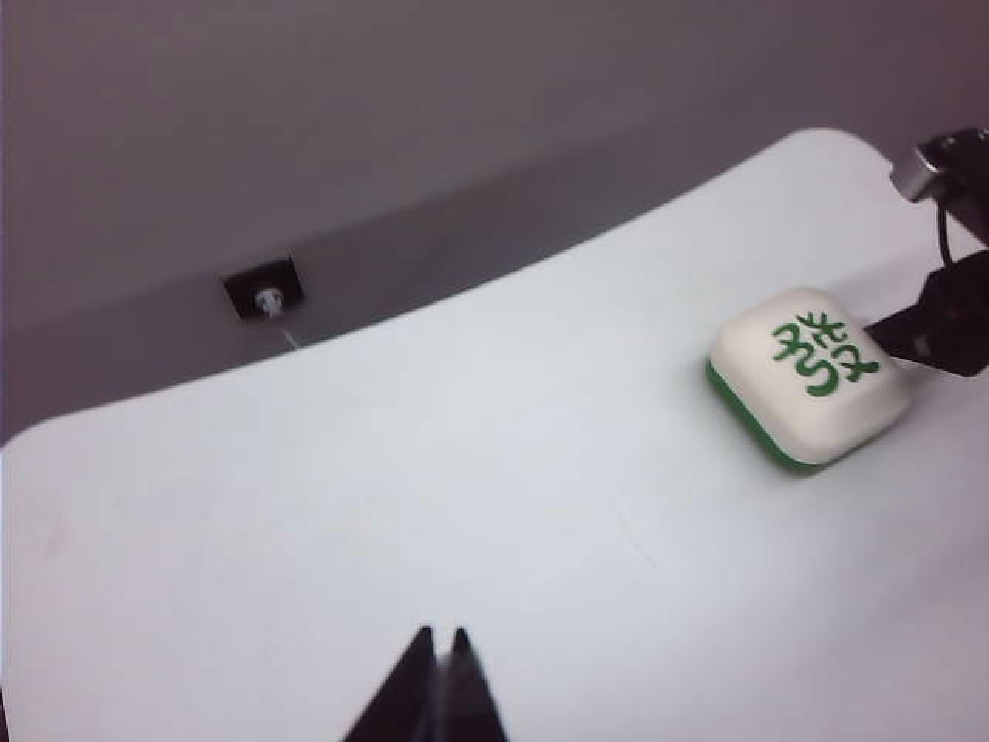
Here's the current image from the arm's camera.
The small black mount near <266, 289>: how wide (centimeters)?
Answer: The small black mount near <266, 289> has a width of 8.6 centimeters.
Find the distance between the small black mount near <266, 289> and the camera. Use centimeters.
Answer: Seen from the camera, the small black mount near <266, 289> lies at a depth of 90.5 centimeters.
